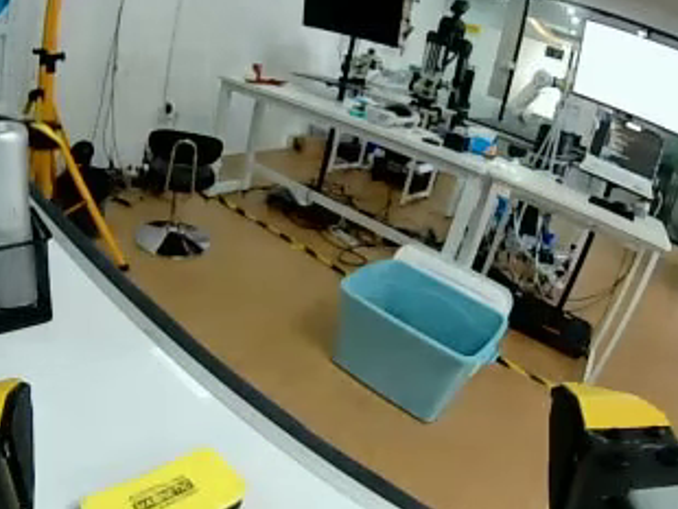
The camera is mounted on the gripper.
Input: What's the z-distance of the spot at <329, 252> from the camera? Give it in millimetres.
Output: 2447 mm from the camera.
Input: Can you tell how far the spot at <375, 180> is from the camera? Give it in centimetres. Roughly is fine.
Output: It's about 385 cm away.
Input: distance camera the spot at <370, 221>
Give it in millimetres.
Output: Roughly 2520 mm from the viewpoint.
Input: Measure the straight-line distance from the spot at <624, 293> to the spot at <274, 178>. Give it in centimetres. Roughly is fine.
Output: Somewhere around 210 cm.
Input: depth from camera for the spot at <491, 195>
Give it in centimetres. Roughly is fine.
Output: 173 cm from the camera.
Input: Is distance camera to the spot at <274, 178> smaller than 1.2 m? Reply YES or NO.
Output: NO
